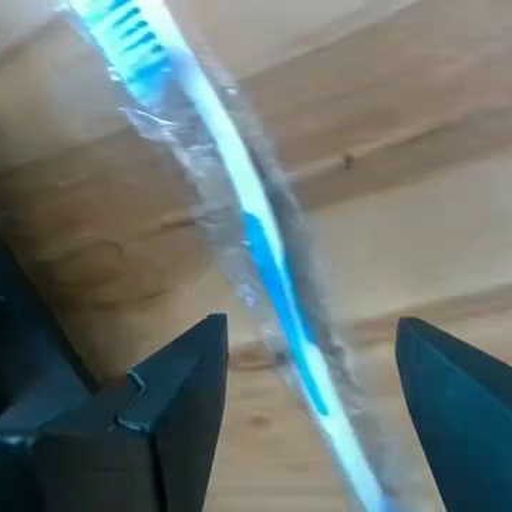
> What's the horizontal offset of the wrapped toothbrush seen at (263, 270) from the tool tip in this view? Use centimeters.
1.1 cm left
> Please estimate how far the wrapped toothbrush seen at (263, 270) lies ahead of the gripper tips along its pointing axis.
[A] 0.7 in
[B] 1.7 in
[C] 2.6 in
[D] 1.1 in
[A]
